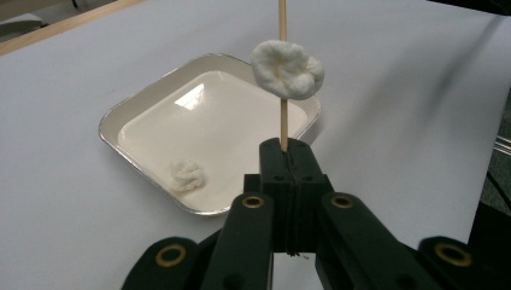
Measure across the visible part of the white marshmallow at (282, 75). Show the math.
Real size ~ 2.0 cm
Edge pixels: (273, 94), (299, 45)
Apparent size = sqrt((299 - 273)**2 + (94 - 45)**2) = 55 px
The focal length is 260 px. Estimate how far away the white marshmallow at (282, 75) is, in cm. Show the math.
Distance from the camera = focal length * real size / apparent size = 260 * 2.0 / 55 = 9.5 cm
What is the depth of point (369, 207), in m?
0.185
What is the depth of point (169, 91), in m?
0.265
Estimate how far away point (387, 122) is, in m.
0.239
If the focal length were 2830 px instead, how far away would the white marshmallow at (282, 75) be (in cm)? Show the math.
Distance from the camera = focal length * real size / apparent size = 2830 * 2.0 / 55 = 102.9 cm
